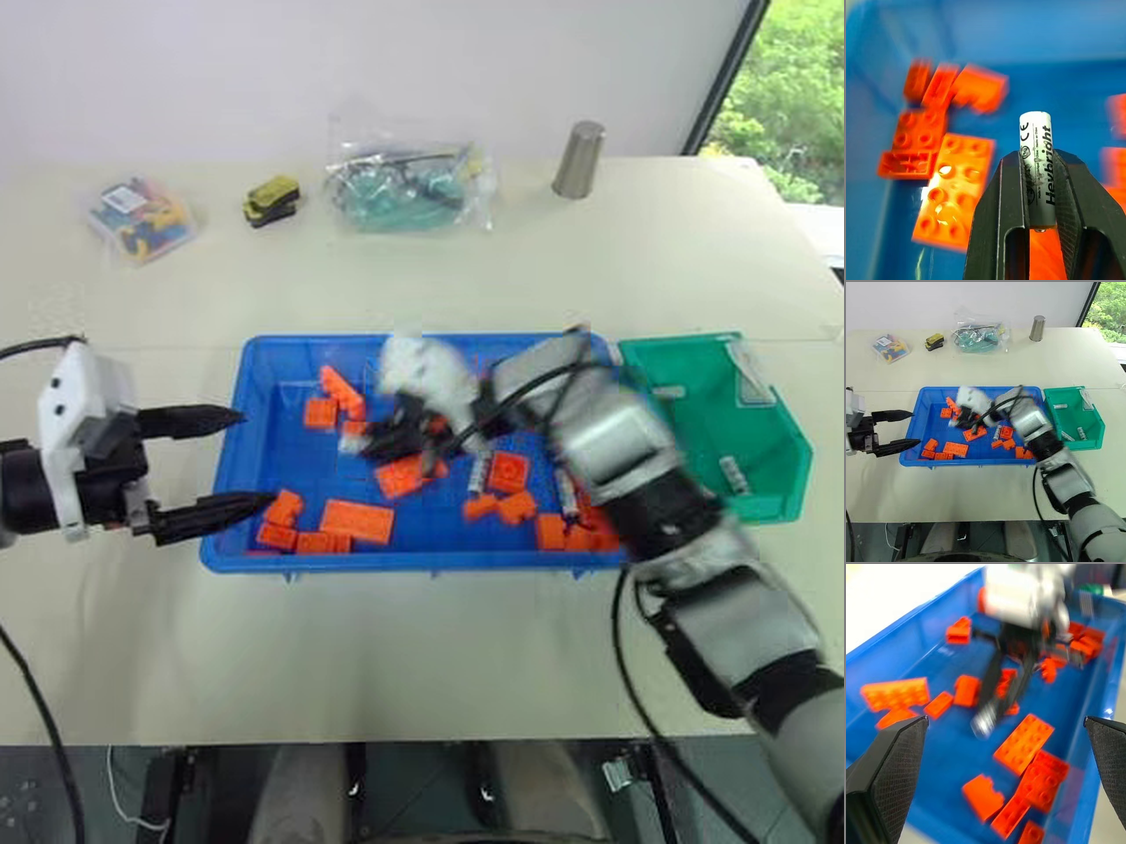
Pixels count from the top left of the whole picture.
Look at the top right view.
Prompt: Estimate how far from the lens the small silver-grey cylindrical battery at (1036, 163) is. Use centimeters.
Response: Estimated at 9.2 cm.

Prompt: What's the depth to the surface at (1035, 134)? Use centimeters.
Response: Estimated at 10.1 cm.

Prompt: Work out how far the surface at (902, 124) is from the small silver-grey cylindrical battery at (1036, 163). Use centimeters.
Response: Around 11.2 cm, point to point.

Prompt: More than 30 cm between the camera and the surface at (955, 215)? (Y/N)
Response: N

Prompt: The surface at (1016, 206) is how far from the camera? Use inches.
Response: 2.5 in.

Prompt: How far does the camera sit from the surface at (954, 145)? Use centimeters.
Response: Estimated at 15.1 cm.

